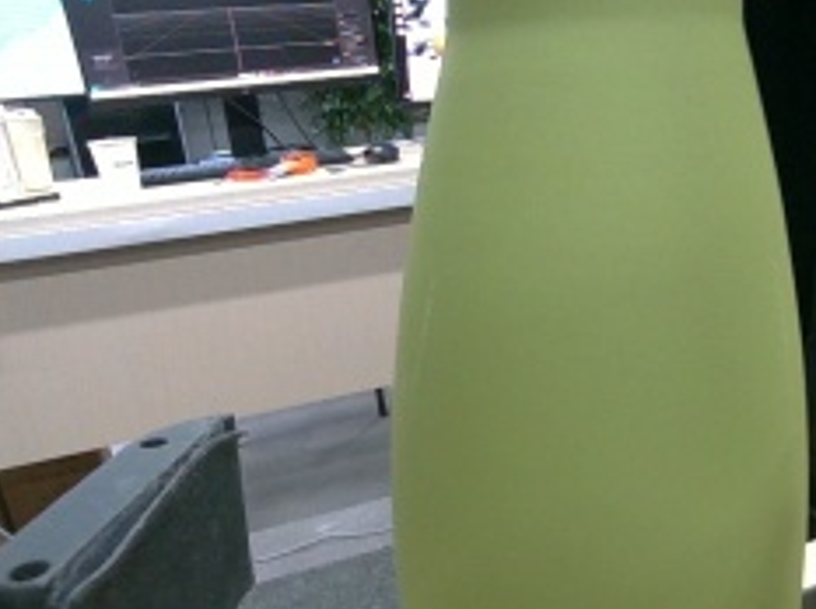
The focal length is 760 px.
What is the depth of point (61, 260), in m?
1.208
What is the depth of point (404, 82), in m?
1.700
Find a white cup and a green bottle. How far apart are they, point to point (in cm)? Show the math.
White cup: pixel (113, 152), depth ≈ 127.1 cm
Green bottle: pixel (604, 453), depth ≈ 10.2 cm
Difference across the image ≈ 78.7 cm
Depth difference = 127.1 - 10.2 = 116.9 cm
Straight-line distance = √(difference across the image² + depth difference²) = √(78.7² + 116.9²) = 140.9 cm
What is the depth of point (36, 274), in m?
1.204
